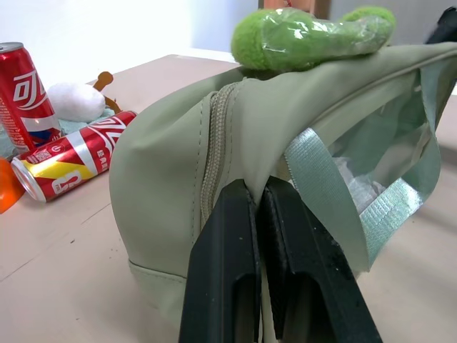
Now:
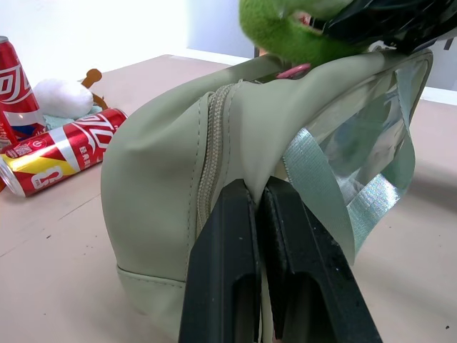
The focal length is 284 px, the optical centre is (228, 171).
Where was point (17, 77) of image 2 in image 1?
[33, 83]
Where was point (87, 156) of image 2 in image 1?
[104, 159]
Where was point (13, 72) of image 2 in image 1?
[30, 78]
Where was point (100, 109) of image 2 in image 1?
[112, 112]
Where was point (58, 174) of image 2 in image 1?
[77, 178]
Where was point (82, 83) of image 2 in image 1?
[94, 86]
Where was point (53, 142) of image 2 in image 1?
[71, 146]
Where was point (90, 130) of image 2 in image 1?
[106, 133]
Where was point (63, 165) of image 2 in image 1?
[81, 169]
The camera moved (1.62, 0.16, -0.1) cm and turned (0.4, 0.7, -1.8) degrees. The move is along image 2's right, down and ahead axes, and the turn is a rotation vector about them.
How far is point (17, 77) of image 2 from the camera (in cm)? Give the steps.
In image 1: (33, 83)
Lens distortion: small
Without the rotation = (33, 83) rotated by (-0.4, -0.7, 1.8) degrees = (31, 78)
Shift in x = 31 - 17 = 14 px
Pixels from centre = 31 - 228 = -197 px
Depth = (focal length * move right - pixels from centre * move ahead) / shift = (284 * 1.62 - (-197) * (-0.1)) / 14 = (460.08 - 19.7) / 14 = 440.38 / 14 = 31.5 cm
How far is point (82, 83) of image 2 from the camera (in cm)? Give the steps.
In image 1: (94, 86)
Lens distortion: small
Without the rotation = (94, 86) rotated by (-0.4, -0.7, 1.8) degrees = (93, 83)
Shift in x = 93 - 82 = 11 px
Pixels from centre = 93 - 228 = -135 px
Depth = (focal length * move right - pixels from centre * move ahead) / shift = (284 * 1.62 - (-135) * (-0.1)) / 11 = (460.08 - 13.5) / 11 = 446.58 / 11 = 40.6 cm
